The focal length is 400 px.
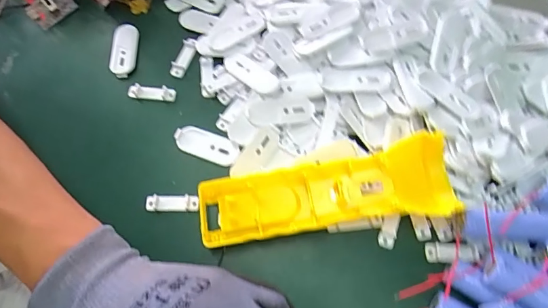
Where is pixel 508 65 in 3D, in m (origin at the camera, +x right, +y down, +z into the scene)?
(0.164, -0.062, 0.279)

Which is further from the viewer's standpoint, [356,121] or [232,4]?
[232,4]

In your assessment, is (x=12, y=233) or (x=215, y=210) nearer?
(x=12, y=233)

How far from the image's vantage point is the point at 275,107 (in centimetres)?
28.8

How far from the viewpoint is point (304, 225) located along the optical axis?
250 mm

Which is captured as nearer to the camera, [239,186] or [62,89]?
[239,186]

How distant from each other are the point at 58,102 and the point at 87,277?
6.68 inches

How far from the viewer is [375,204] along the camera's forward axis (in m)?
0.244

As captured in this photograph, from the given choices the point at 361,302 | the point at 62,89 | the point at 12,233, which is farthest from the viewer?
the point at 62,89

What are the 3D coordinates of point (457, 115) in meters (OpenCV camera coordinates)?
(0.122, -0.026, 0.266)

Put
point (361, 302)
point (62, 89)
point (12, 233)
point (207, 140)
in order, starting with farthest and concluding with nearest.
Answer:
point (62, 89) > point (207, 140) > point (361, 302) > point (12, 233)

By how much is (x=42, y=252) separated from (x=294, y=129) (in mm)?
175

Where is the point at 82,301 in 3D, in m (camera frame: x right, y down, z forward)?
(-0.100, 0.077, 0.209)

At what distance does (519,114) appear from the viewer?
26.2 centimetres

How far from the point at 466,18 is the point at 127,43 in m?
0.263

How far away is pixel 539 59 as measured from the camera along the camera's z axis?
280mm

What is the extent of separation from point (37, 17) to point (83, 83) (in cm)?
7.7

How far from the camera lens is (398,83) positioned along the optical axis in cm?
28.1

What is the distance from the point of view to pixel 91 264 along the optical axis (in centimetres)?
22.1

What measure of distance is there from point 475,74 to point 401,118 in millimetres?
57

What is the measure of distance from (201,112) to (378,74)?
13.4cm

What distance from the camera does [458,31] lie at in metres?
0.278

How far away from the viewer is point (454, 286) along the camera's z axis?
231 millimetres
